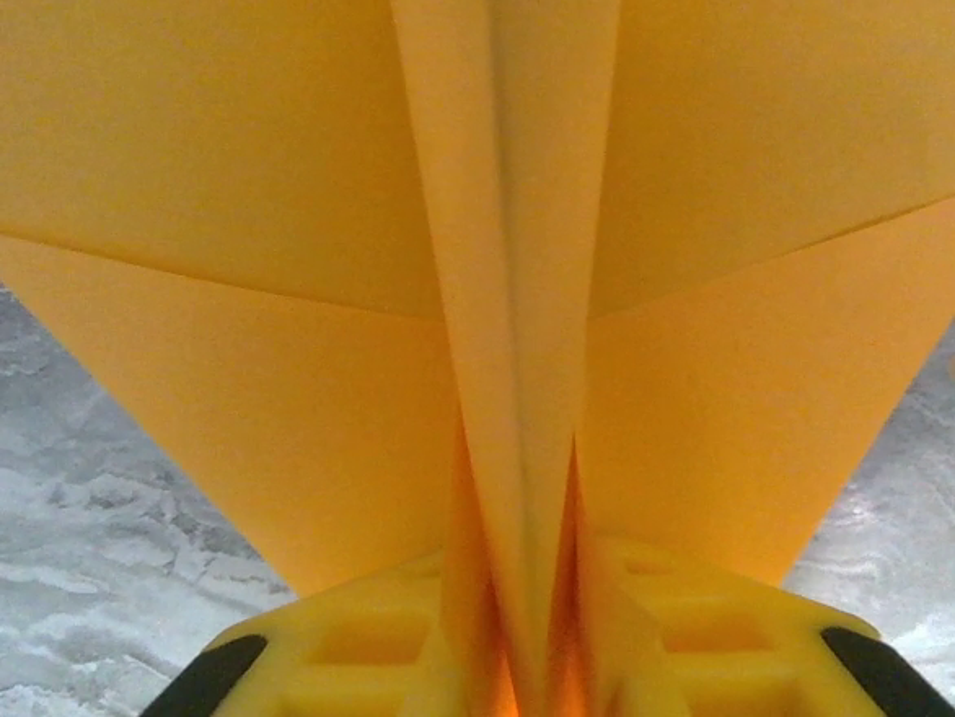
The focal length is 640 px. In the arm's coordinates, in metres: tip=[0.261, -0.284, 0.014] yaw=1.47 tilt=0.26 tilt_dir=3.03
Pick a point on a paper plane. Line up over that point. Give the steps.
Paper plane: pixel (732, 343)
Where the gripper would land: (538, 567)
Error right in the picture: about 0.025 m
Error up in the picture: about 0.035 m
Picture right, in the arm's axes = (cos(yaw), sin(yaw)) = (cos(1.47), sin(1.47)) = (0.101, 0.995)
Picture up, in the arm's axes = (-sin(yaw), cos(yaw)) = (-0.995, 0.101)
Move = error right * picture right + error up * picture up = 0.025 * (0.101, 0.995) + 0.035 * (-0.995, 0.101) = (-0.032, 0.028) m
Target = tip + move = (0.261, -0.284) + (-0.032, 0.028) = (0.229, -0.256) m
Length of the move = sqrt((-0.032)^2 + 0.028^2) = 0.043 m
Already lined up (within 0.02 m)? 0.043 >= 0.02, so no
